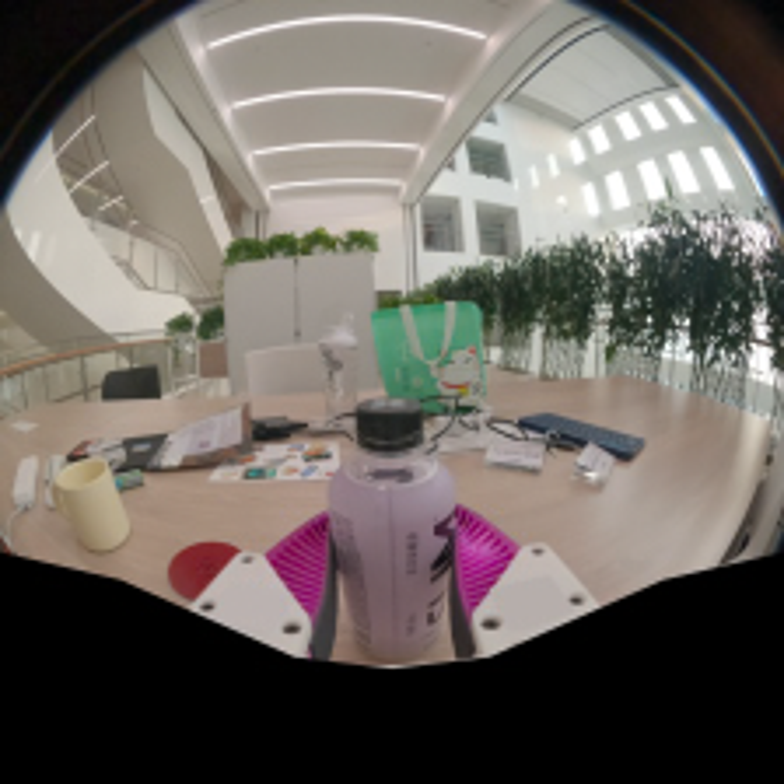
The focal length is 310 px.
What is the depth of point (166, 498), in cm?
31.4
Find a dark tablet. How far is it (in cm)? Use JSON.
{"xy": [579, 439], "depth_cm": 48.8}
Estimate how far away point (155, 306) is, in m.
3.802
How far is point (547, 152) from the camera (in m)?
3.764
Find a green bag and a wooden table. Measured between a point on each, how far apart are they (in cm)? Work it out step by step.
Green bag: at (435, 341), depth ≈ 68.6 cm
Wooden table: at (614, 509), depth ≈ 27.5 cm
Gap across the image ≈ 30.8 cm
Depth gap = 68.6 - 27.5 = 41.1 cm
Straight-line distance = √(gap across the image² + depth gap²) = √(30.8² + 41.1²) = 51.4 cm
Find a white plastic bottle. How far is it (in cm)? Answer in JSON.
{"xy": [393, 533], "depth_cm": 9.9}
